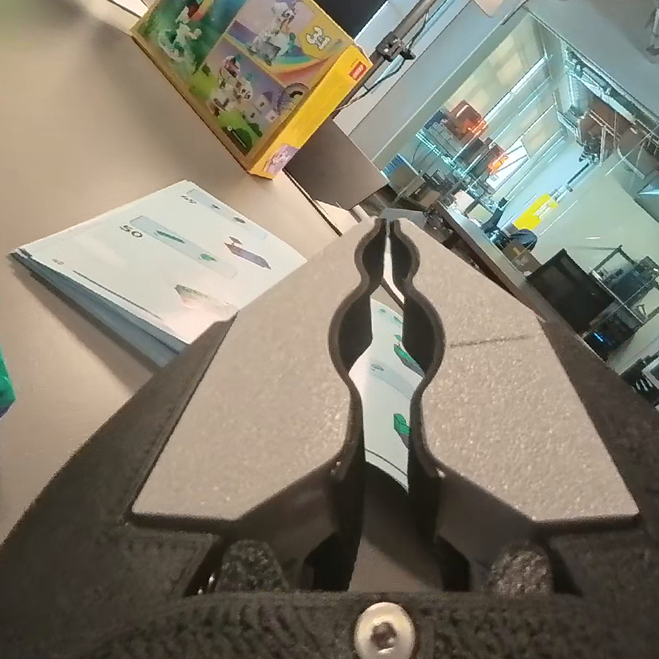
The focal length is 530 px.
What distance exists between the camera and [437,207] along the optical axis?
2372 millimetres

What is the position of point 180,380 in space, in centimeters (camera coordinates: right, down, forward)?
(-2.3, 0.7, 8.9)

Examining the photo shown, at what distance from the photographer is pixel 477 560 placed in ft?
0.25

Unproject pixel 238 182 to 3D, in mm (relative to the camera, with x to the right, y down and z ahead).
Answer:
(-72, -121, 432)

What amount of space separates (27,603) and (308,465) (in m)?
0.03

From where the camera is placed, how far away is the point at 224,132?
0.47 meters

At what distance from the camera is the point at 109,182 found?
11.36 inches

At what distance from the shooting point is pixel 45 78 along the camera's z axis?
321 millimetres

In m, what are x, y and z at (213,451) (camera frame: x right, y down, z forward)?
(-0.015, 0.016, 0.077)

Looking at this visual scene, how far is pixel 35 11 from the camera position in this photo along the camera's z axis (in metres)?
0.38

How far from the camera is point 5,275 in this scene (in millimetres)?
197

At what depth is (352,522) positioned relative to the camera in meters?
0.23

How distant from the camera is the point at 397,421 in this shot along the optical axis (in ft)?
0.88
